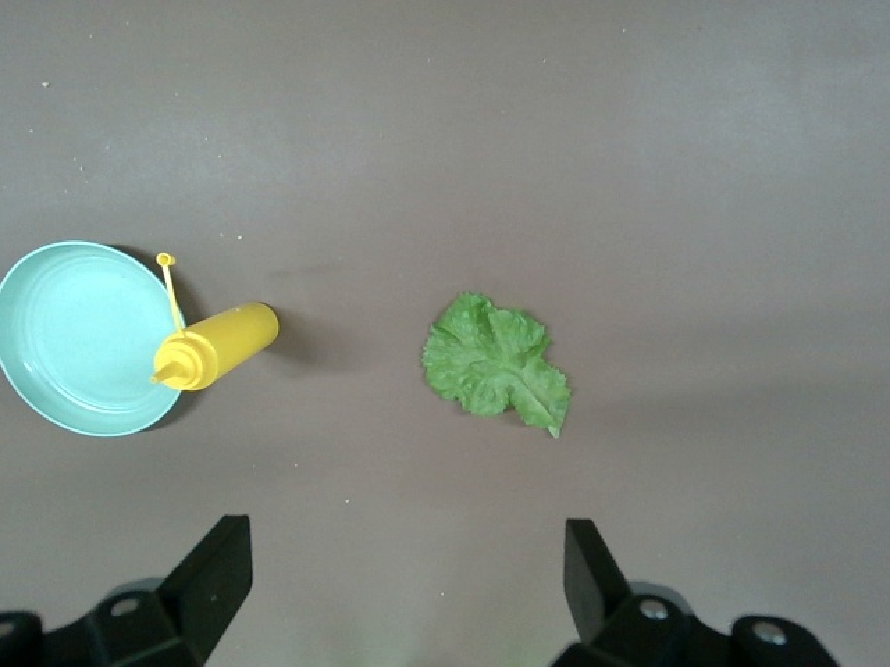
I'm about to grab the lettuce leaf. How wide is it?
14.6 cm
How far does the camera sit from the yellow squeeze bottle?
41.2 cm
Along the viewing direction, how far away is the lettuce leaf?
52.5 cm
